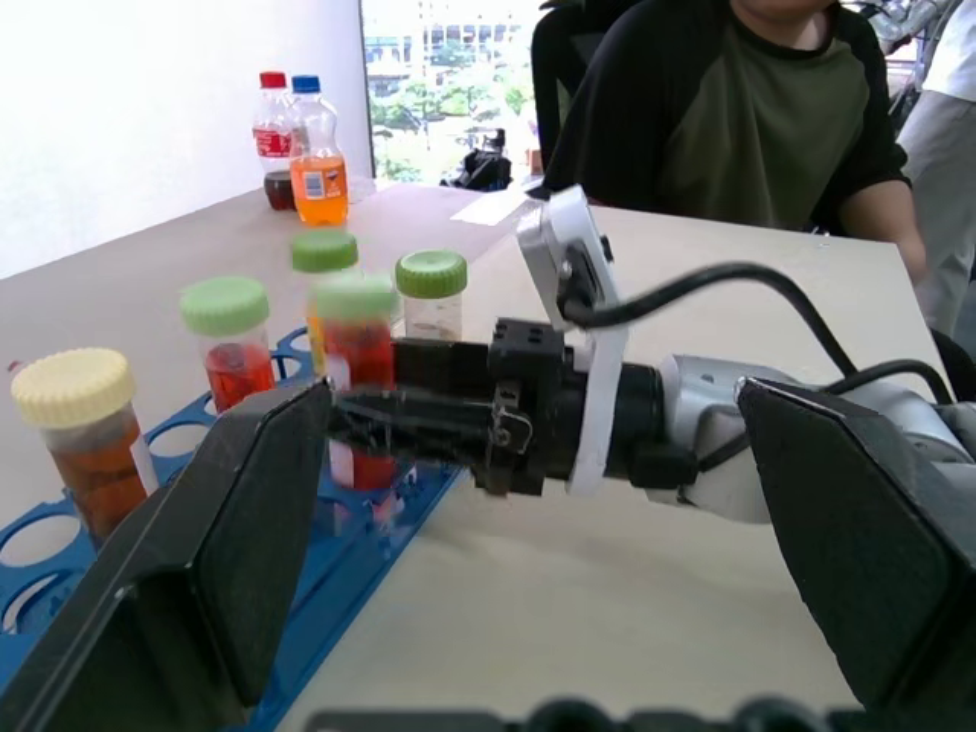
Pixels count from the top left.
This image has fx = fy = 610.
Input: Width of the green cap at (221, 305) greater than 20 millimeters?
A. Yes B. No
Output: A
Input: distance camera the green cap at (221, 305)
A. 402 millimeters B. 152 millimeters C. 93 millimeters D. 247 millimeters
Output: D
Input: Estimate the distance between the camera and the blue rack.
A. 256 millimeters B. 392 millimeters C. 167 millimeters
Output: A
